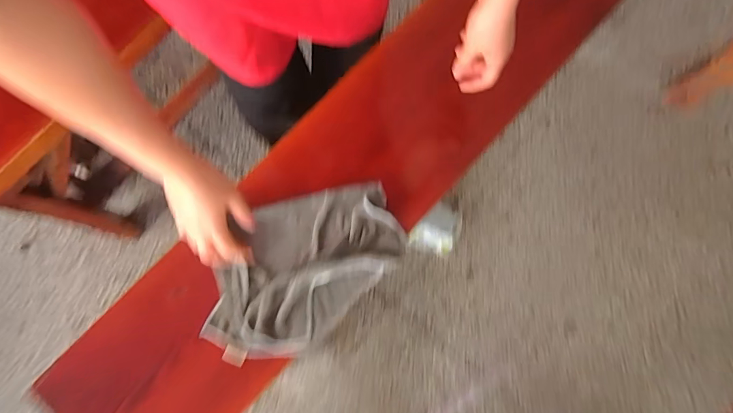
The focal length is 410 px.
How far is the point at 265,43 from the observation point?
0.520 m

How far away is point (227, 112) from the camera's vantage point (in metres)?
1.072

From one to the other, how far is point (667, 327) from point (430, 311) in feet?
1.750

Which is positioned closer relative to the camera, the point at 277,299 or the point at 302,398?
the point at 277,299

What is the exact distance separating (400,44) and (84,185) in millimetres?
745

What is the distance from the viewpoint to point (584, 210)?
3.249 ft

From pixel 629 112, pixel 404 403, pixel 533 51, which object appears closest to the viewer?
pixel 533 51

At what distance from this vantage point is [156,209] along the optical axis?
1.021 metres

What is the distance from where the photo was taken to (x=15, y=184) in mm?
623

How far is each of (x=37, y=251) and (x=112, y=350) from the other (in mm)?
696

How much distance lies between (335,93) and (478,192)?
54.1cm

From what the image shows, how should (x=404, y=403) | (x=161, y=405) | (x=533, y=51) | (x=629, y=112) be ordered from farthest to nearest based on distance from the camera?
(x=629, y=112), (x=404, y=403), (x=533, y=51), (x=161, y=405)

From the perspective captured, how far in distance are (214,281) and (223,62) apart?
11.39 inches

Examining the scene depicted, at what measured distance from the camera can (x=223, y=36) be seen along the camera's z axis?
1.607ft

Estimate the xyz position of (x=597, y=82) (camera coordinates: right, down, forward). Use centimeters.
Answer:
(58.8, -31.6, 103.4)

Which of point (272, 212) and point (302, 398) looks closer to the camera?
point (272, 212)

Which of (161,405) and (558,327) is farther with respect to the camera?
(558,327)

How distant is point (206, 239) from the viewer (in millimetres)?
433

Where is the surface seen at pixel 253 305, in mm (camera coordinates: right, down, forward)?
(-146, 128, 524)

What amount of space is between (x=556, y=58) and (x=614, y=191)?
53.9 cm

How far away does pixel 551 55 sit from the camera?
59.9cm

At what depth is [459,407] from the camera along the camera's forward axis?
0.903 metres

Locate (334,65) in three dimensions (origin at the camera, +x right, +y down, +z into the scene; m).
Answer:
(-0.056, -0.245, 0.709)
